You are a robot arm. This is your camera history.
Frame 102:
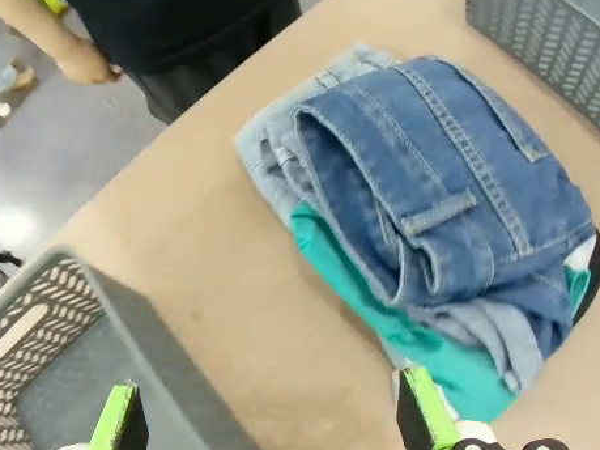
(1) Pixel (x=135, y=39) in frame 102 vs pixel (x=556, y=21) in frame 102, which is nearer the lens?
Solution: pixel (x=556, y=21) in frame 102
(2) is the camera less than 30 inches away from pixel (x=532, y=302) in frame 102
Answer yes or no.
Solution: yes
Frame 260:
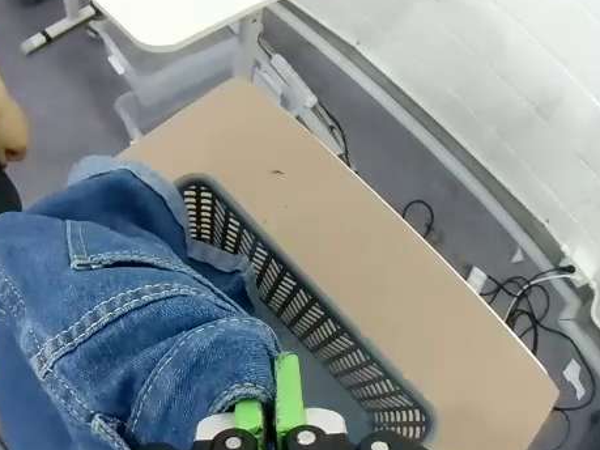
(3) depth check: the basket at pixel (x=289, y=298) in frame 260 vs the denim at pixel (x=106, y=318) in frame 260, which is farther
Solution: basket
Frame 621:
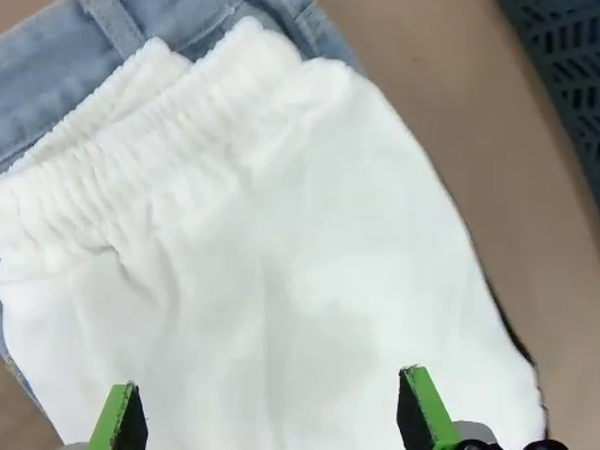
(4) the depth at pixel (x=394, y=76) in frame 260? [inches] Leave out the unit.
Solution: 69.4
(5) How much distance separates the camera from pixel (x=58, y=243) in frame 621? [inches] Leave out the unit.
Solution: 5.8
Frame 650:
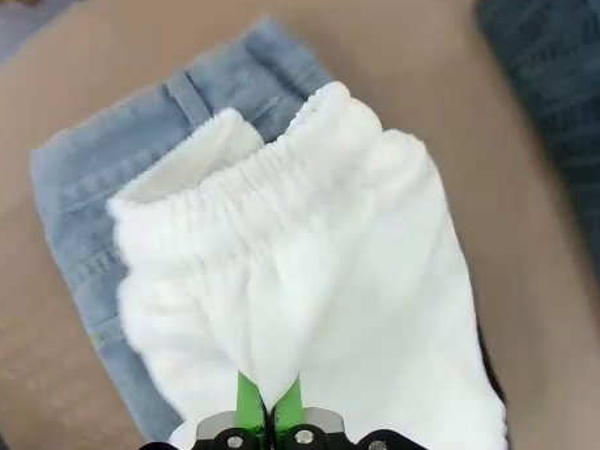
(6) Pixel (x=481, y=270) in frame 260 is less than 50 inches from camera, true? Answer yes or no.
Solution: no
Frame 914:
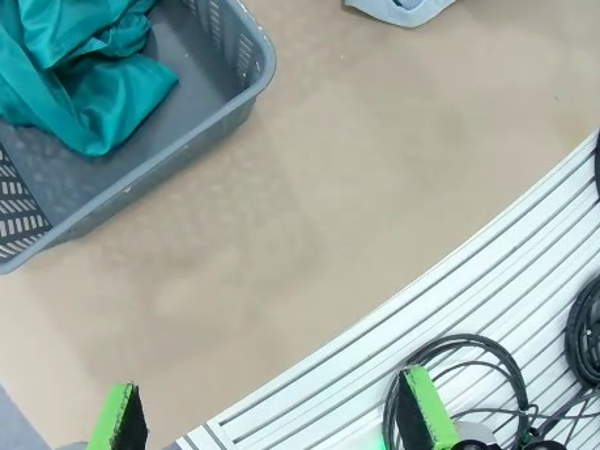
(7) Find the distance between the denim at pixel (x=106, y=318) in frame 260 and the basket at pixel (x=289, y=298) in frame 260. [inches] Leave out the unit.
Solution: 10.2
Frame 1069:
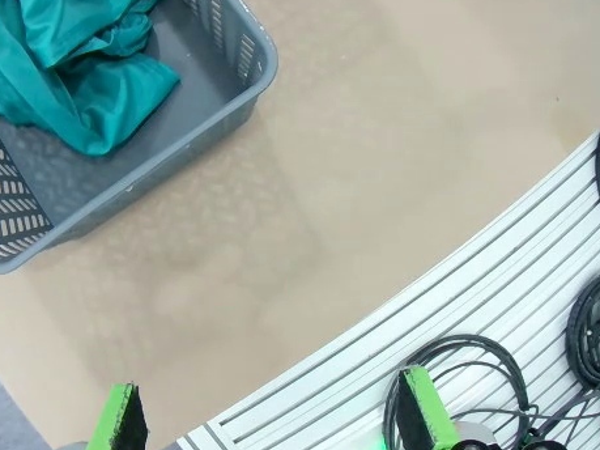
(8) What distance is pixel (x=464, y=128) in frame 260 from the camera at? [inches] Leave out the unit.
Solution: 65.3
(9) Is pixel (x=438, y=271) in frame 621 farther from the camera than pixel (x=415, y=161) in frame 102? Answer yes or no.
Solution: no
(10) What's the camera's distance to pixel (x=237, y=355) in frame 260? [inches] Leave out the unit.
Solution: 5.5
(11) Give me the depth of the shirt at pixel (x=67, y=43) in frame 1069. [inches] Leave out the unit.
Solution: 10.9
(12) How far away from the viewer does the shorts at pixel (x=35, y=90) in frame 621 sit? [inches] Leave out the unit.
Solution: 6.0
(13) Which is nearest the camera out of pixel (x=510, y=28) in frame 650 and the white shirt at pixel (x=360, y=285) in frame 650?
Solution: white shirt at pixel (x=360, y=285) in frame 650
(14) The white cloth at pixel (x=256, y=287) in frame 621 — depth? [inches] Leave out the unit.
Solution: 6.9
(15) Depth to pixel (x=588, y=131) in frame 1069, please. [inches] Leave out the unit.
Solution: 16.5
